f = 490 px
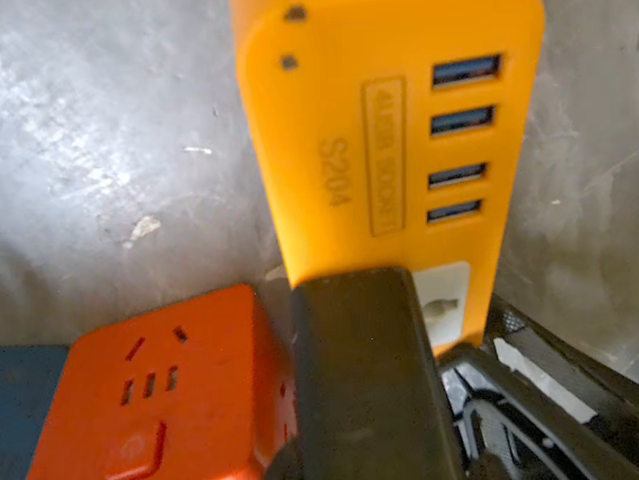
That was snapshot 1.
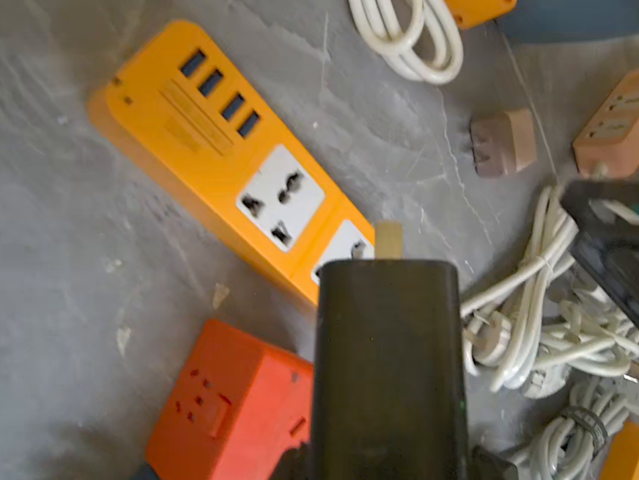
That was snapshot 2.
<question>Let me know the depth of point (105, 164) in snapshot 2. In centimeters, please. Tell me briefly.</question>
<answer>21.2 centimeters or so.</answer>
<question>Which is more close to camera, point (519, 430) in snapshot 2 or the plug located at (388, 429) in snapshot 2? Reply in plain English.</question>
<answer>The plug located at (388, 429) in snapshot 2, by the look of it.</answer>
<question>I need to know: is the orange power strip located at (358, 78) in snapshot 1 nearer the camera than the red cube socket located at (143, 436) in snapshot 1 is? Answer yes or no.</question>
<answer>Yes.</answer>
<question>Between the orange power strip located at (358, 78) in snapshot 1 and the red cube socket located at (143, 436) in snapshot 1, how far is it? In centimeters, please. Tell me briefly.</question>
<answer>Around 10.4 centimeters.</answer>
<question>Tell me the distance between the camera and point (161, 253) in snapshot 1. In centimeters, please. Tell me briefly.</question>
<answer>Maybe 15.6 centimeters.</answer>
